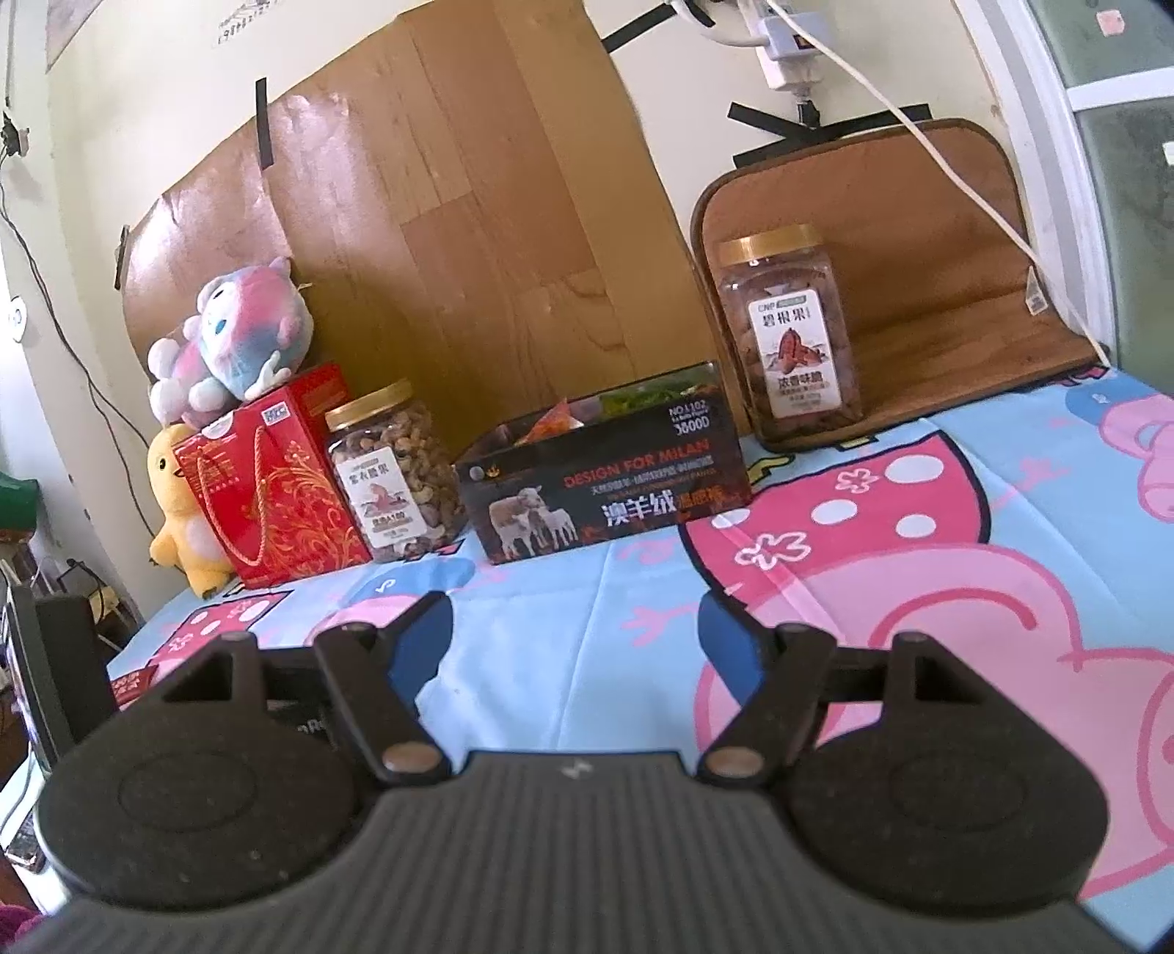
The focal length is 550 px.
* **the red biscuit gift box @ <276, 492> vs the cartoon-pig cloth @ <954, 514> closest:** cartoon-pig cloth
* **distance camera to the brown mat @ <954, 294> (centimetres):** 43.0
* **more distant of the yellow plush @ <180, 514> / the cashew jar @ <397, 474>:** yellow plush
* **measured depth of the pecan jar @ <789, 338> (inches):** 15.4
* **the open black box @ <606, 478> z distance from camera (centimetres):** 36.4
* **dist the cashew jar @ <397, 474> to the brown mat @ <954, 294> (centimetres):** 56.7
